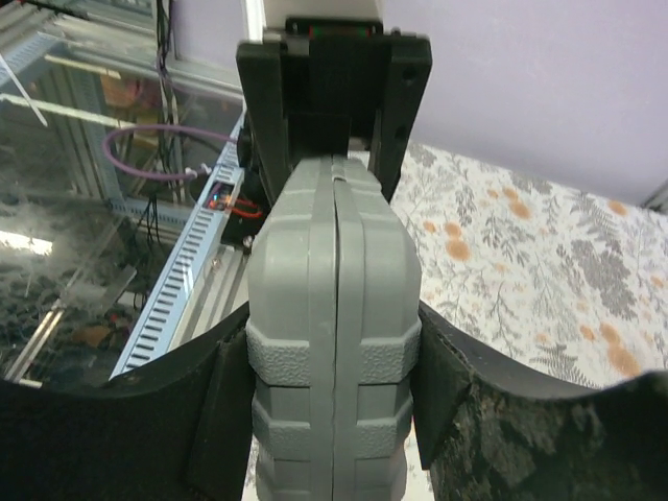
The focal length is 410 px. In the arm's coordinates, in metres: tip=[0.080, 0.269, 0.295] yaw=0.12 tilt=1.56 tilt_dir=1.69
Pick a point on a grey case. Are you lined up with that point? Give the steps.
Grey case: at (335, 273)
Going straight down, the gripper lands at: (335, 306)
Offset right in the picture ≈ -0.010 m
Offset up in the picture ≈ -0.020 m (measured parallel to the ground, though from here the point appears above the landing spot)
Picture right, in the arm's axes = (cos(yaw), sin(yaw)) = (cos(0.12), sin(0.12)) = (0.993, 0.120)
Picture up, in the arm's axes = (-sin(yaw), cos(yaw)) = (-0.120, 0.993)
Move = offset right × picture right + offset up × picture up = -0.010 × (0.993, 0.120) + (-0.020) × (-0.120, 0.993) = (-0.008, -0.021) m
New position = tip + move = (0.080, 0.269) + (-0.008, -0.021) = (0.072, 0.248) m
Length of the move = √((-0.008)² + (-0.021)²) = 0.022 m
Lined up (within 0.02 m)? 0.022 ≥ 0.02, so no
